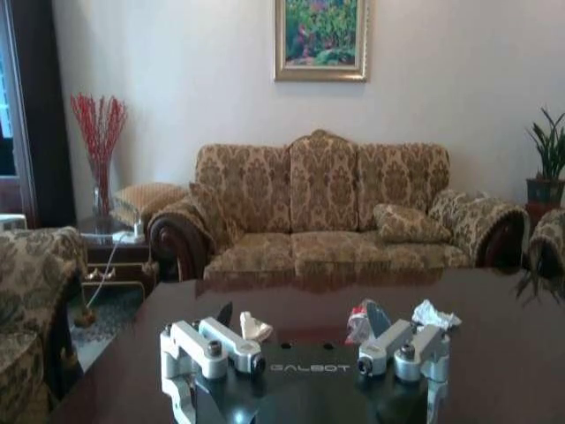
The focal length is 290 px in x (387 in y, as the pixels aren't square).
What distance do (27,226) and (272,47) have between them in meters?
2.17

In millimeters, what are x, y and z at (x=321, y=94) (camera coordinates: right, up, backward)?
(318, 776, -2515)

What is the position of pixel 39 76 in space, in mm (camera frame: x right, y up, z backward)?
(-1883, 780, -2184)

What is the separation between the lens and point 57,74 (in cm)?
236.6

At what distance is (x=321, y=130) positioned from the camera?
8.228ft

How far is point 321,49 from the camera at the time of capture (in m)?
2.46

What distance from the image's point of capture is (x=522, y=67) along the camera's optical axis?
2.54m

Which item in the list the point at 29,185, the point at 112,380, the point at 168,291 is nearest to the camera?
the point at 112,380

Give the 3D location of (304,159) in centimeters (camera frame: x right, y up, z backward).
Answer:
(14.9, 32.1, -229.5)

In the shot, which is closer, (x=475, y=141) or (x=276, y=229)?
(x=276, y=229)

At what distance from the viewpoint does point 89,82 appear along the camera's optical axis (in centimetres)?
243.3

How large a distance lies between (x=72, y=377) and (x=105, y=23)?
2.15 m

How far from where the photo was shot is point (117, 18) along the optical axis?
238.7 centimetres

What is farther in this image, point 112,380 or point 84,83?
point 84,83

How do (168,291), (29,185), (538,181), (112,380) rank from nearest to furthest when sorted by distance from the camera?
(112,380) < (168,291) < (29,185) < (538,181)

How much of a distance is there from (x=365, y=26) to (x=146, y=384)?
2509 millimetres

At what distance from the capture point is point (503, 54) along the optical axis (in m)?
2.52

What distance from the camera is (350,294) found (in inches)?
44.24

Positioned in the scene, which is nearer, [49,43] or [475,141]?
[49,43]

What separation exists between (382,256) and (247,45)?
172.4 cm

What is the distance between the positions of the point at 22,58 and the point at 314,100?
2.19 m

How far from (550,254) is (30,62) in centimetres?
354.0

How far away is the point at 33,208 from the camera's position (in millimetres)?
2124
